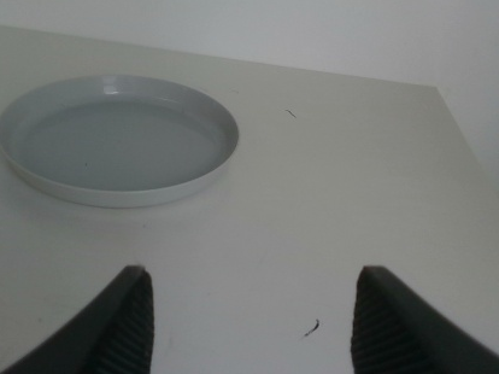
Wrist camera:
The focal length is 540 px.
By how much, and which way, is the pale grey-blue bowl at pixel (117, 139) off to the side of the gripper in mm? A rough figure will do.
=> 99 mm to the left
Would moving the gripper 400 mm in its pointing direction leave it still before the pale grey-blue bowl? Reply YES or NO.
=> NO
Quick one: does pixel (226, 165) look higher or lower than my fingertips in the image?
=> higher
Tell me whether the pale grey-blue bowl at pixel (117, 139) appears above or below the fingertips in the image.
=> above
